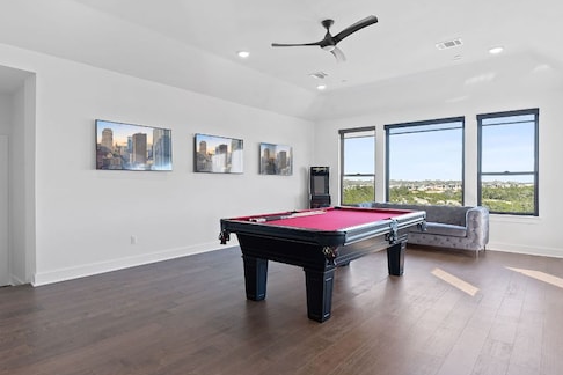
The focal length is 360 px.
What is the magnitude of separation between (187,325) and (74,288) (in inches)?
74.5

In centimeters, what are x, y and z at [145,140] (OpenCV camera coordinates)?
(-209, -72, 545)

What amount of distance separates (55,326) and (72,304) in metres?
0.57

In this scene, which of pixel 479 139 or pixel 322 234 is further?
pixel 479 139

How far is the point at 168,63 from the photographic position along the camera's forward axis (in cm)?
522

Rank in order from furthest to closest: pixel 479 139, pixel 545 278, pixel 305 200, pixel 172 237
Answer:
pixel 305 200
pixel 479 139
pixel 172 237
pixel 545 278

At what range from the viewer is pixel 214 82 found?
6107 millimetres

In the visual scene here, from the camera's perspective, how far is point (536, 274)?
5.07m

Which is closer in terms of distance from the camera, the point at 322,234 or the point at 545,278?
the point at 322,234

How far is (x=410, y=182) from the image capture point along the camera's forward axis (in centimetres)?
794

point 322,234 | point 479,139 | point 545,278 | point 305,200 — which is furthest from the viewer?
point 305,200

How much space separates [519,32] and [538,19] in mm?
540

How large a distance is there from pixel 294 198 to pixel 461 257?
3.74 meters

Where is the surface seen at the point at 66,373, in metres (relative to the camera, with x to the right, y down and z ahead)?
(-1.43, 1.23, 2.34)

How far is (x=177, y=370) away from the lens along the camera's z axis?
2414mm

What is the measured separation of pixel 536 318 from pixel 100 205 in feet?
16.9

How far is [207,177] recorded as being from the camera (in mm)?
6490

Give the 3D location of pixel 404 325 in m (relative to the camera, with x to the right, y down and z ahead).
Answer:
(1.07, 1.21, 3.26)

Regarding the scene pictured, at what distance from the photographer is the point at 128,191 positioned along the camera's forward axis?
5277 millimetres

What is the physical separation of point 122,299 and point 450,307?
3397 mm

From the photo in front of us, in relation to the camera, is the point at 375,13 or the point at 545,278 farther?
the point at 545,278

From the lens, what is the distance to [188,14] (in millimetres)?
4018

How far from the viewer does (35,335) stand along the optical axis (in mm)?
2905
